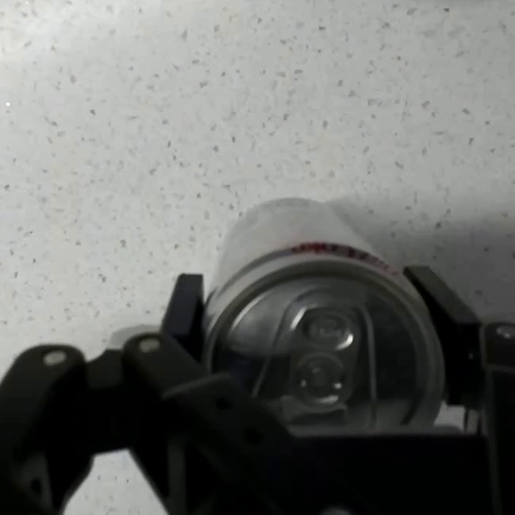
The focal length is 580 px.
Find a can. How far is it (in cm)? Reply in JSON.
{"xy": [319, 327], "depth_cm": 13.5}
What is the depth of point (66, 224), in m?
0.274
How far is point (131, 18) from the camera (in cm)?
24.9
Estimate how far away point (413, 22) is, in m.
0.231
